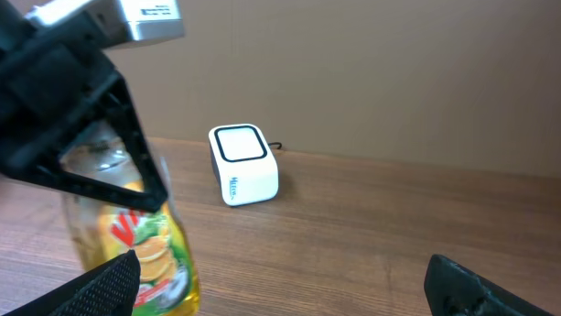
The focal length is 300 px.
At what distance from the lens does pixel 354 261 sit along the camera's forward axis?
0.357 meters

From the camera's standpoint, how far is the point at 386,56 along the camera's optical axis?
0.529 meters

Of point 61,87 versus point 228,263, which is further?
point 228,263

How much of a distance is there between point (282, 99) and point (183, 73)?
21.1 centimetres

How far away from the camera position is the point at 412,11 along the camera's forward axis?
492 mm

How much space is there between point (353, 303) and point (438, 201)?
0.273m

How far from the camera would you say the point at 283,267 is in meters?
0.344

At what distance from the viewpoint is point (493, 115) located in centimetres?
54.1

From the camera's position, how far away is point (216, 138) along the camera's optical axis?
477 mm

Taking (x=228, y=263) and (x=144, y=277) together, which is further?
(x=228, y=263)

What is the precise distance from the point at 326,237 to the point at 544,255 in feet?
0.927

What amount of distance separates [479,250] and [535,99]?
0.325 meters

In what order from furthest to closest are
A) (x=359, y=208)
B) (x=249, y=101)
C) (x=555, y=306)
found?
(x=249, y=101), (x=359, y=208), (x=555, y=306)

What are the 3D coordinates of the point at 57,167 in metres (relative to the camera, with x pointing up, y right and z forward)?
(-0.004, -0.094, 0.124)

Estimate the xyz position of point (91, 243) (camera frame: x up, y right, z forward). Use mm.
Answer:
(-48, -106, 165)

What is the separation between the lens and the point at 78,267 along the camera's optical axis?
13.03 inches

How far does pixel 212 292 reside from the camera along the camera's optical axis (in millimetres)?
308

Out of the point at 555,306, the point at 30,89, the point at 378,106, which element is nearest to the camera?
the point at 30,89

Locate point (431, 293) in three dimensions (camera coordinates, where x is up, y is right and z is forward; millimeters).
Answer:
(-42, 47, 91)

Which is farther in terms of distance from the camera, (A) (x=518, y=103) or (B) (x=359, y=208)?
(A) (x=518, y=103)

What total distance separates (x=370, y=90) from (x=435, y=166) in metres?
0.207

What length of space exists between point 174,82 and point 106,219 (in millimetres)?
515

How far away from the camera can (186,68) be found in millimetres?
606
